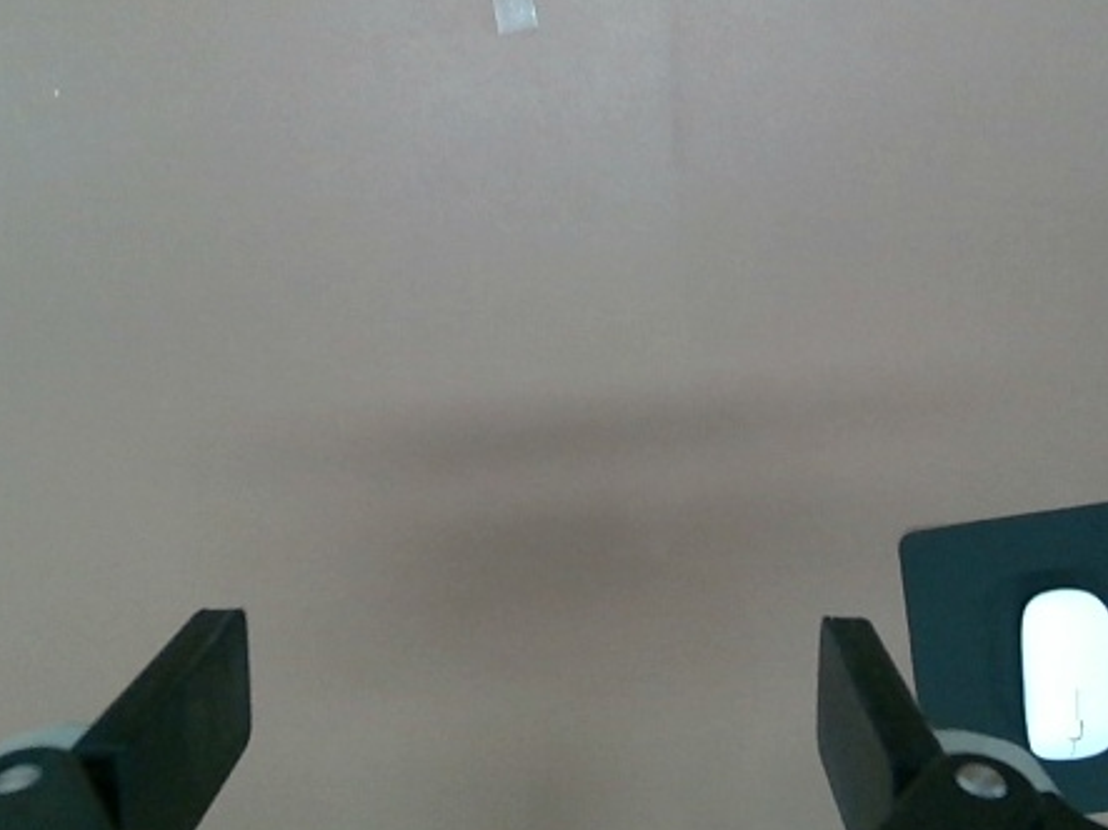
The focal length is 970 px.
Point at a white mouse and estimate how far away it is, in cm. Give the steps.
Pixel: (1071, 641)
Edges: (1066, 588), (1077, 758)
Size in pixels = sqrt((1077 - 1066)**2 + (758 - 588)**2) = 170 px
Actual size ~ 11.1 cm
Distance from the camera = focal length * actual size / size in pixels = 970 * 11.1 / 170 = 63.3 cm
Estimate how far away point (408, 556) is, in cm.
61.9
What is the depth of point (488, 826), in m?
0.634
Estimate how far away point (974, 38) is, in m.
0.586
